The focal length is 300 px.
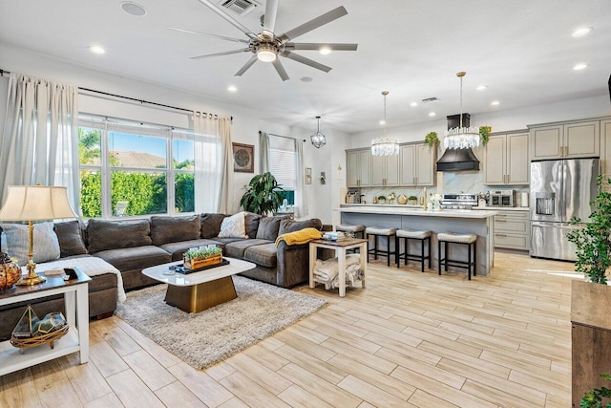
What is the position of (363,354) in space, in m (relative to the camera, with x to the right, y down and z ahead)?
(0.45, 1.17, 2.36)

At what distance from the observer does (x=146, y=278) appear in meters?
3.85

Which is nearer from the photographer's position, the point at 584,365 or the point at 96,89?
the point at 584,365

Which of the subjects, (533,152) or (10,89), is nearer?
(10,89)

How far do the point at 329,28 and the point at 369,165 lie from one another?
529 centimetres

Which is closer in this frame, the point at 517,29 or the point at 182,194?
the point at 517,29

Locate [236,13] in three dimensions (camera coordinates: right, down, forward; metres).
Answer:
(-0.66, -1.82, 2.91)

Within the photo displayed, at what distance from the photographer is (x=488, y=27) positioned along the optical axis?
3.08 m

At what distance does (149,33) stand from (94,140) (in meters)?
2.01

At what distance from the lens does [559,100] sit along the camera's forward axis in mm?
5621

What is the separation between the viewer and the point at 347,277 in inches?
147

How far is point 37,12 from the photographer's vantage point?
2889 millimetres

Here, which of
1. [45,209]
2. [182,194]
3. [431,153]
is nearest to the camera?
[45,209]

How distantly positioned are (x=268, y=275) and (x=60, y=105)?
11.3 ft

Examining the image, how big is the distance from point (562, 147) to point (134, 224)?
7.22m

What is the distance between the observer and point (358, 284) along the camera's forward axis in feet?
13.1

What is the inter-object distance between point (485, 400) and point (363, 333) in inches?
40.7

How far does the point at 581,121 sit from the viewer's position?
526 cm

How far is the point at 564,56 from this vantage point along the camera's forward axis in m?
3.76

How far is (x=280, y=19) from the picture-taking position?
9.84 ft

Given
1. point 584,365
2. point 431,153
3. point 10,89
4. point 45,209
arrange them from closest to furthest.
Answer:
point 584,365, point 45,209, point 10,89, point 431,153

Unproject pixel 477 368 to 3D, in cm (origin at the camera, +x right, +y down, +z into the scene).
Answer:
(124, 118, 218)

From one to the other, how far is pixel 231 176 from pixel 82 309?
146 inches
